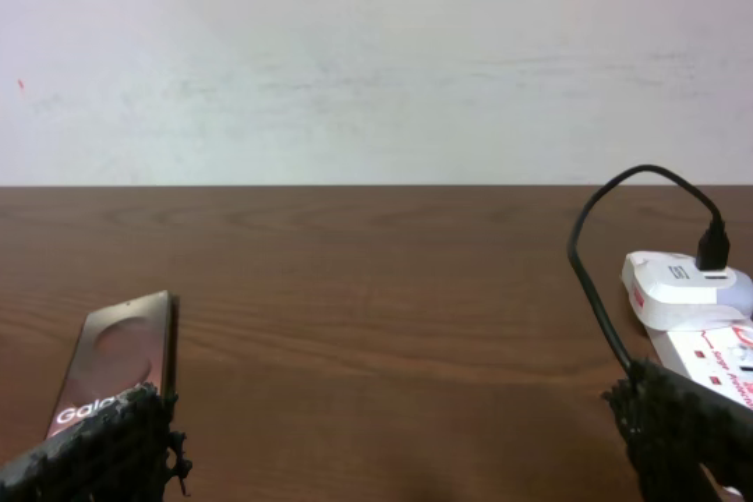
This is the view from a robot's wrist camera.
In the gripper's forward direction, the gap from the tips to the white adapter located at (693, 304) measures 7.1 inches.
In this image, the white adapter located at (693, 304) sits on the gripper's right.
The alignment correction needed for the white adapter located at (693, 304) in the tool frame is 8.1 inches to the right and 3.3 inches down.
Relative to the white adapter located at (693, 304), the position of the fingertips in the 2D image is lower.
